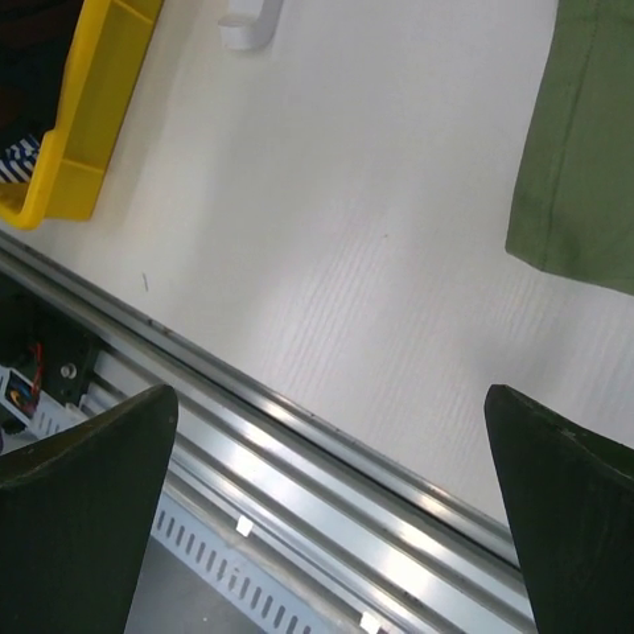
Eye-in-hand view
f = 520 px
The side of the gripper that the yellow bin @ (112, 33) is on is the left.
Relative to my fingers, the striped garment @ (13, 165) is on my left.
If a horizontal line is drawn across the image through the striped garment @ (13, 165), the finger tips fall below it.
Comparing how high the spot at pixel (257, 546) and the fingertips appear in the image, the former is lower.
